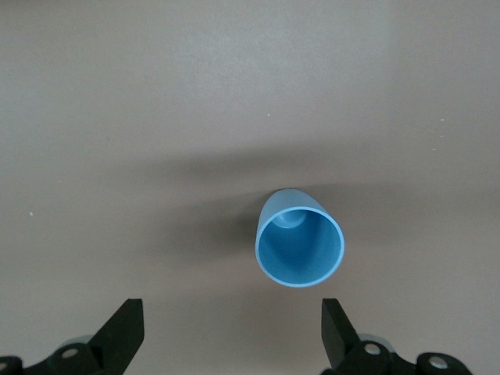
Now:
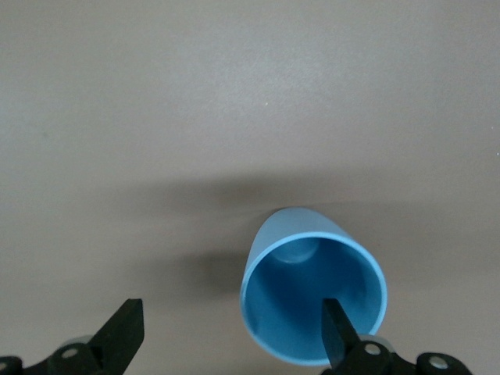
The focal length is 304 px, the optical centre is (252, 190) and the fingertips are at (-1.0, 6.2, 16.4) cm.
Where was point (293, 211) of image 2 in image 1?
[287, 192]
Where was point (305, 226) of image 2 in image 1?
[295, 203]
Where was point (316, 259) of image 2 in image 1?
[304, 225]
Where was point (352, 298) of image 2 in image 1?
[325, 250]
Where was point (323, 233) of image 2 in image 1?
[309, 207]
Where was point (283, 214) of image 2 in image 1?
[280, 194]
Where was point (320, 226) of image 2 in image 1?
[306, 203]
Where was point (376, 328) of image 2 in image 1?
[335, 268]
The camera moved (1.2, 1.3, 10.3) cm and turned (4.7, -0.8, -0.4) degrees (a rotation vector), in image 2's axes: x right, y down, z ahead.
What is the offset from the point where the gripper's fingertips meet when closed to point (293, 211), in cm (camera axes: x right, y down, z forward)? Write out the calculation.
In image 1: (287, 192)
Lens distortion: small
With the camera's turn undone = (287, 192) rotated by (-4.7, 0.8, 0.4) degrees = (291, 217)
Disparity in y = 217 - 211 = 6 px, too small to triangulate
Estimated depth ≈ 23.9 cm
Right of the camera = (x - centre x) · depth / focal length = (293 - 252) · 23.9 / 304 = 3.2 cm
Down from the camera = (y - centre y) · depth / focal length = (211 - 190) · 23.9 / 304 = 1.7 cm
Offset = (right, down, depth) - fingertips = (3.2, 1.7, 23.9) - (-1.0, 6.2, 16.4) = (4.2, -4.5, 7.5) cm
Is that point where the fingertips would close? no
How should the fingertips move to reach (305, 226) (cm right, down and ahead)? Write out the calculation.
In image 1: (295, 203)
Lens distortion: small
With the camera's turn undone = (295, 203) rotated by (-4.7, 0.8, 0.4) degrees = (299, 228)
Disparity in x = 299 - 305 = -6 px, too small to triangulate
Estimated depth ≈ 17.9 cm
Right of the camera = (x - centre x) · depth / focal length = (305 - 252) · 17.9 / 304 = 3.1 cm
Down from the camera = (y - centre y) · depth / focal length = (226 - 190) · 17.9 / 304 = 2.1 cm
Offset = (right, down, depth) - fingertips = (3.1, 2.1, 17.9) - (-1.0, 6.2, 16.4) = (4.1, -4.1, 1.5) cm
Is that point where the fingertips would close? no
